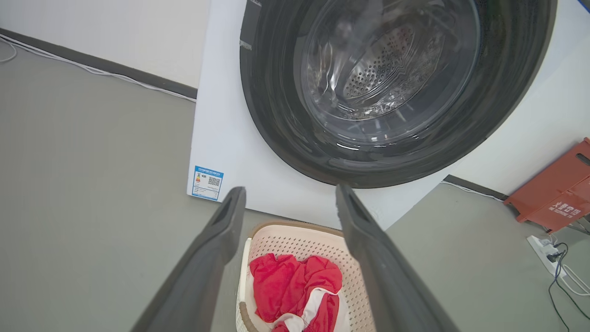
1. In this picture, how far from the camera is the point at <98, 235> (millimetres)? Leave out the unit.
459
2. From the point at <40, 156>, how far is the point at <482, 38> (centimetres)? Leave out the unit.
97.5
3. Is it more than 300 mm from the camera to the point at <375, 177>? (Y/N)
Y
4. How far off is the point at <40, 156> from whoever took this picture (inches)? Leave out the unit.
20.5
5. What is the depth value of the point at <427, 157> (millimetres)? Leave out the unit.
511
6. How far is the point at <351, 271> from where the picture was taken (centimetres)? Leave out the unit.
58.7
